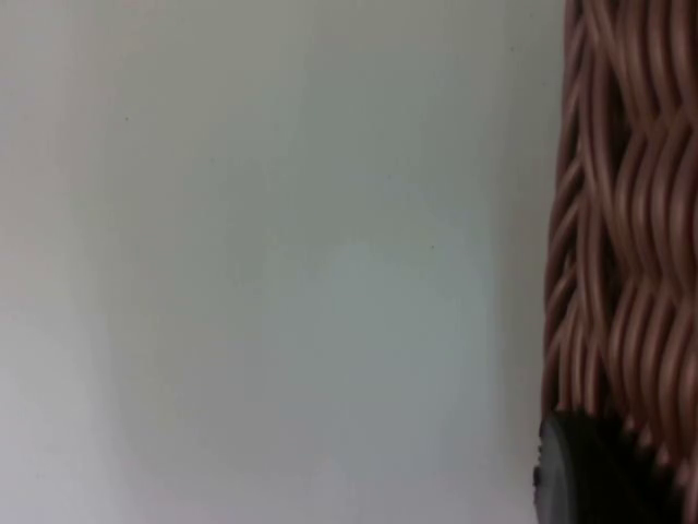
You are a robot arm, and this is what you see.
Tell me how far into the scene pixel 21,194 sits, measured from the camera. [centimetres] 21.4cm
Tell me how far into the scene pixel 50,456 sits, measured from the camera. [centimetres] 23.0cm
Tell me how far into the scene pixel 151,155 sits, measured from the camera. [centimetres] 22.5cm
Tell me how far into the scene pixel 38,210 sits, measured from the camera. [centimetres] 21.7cm
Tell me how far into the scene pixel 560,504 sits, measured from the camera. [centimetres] 11.2cm
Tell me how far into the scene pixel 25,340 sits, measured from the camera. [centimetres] 22.2cm
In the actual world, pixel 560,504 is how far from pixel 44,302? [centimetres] 17.7cm
